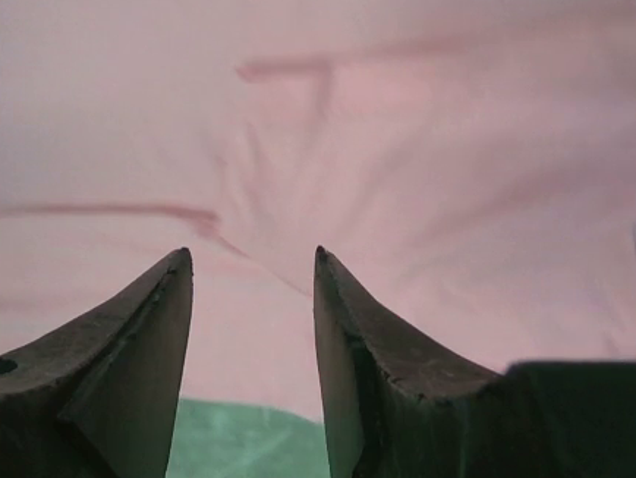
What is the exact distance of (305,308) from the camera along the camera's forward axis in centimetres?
29.8

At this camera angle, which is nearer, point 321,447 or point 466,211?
point 466,211

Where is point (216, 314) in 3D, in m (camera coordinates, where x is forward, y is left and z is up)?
(0.310, 0.055, -0.040)

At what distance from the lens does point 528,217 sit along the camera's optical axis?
0.26 meters

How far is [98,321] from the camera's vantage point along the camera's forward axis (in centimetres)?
9.5

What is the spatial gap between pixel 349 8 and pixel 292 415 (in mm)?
218

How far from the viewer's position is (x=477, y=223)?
0.26 m

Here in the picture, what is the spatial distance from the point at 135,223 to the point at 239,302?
68 millimetres

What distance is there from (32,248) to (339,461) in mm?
277

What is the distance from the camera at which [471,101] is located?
240 millimetres

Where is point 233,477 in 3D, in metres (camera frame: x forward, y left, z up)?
(0.360, 0.052, -0.145)

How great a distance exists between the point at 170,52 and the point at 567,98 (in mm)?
169

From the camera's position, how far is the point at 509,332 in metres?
0.28

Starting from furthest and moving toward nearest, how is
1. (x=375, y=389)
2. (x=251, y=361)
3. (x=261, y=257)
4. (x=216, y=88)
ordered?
1. (x=251, y=361)
2. (x=261, y=257)
3. (x=216, y=88)
4. (x=375, y=389)

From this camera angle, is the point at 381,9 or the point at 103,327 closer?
the point at 103,327

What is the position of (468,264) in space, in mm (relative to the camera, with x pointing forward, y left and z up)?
(272, -68, -11)

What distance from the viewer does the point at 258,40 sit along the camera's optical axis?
9.57 inches

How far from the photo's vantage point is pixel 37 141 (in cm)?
28.4

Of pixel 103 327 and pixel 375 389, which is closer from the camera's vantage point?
pixel 375 389

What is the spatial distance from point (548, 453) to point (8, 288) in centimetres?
35.8

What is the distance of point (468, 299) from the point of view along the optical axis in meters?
0.28

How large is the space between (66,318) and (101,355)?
28.0cm

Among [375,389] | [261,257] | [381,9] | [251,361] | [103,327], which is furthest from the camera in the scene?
[251,361]
